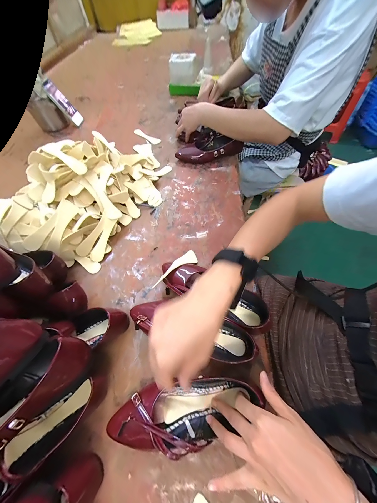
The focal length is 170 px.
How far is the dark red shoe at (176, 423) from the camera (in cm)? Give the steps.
Edges: (107, 423), (264, 407)
Actual size across the view: about 25.1 cm
Size in the image = sqrt((264 - 107)^2 + (423 - 407)^2) = 158 px
Distance from the camera = focal length * actual size / size in the image = 170 * 25.1 / 158 = 27.0 cm
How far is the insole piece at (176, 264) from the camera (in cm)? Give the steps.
Edges: (151, 287), (197, 261)
Actual size across the view: about 12.2 cm
Size in the image = sqrt((197 - 151)^2 + (287 - 261)^2) = 53 px
Distance from the camera = focal length * actual size / size in the image = 170 * 12.2 / 53 = 39.1 cm
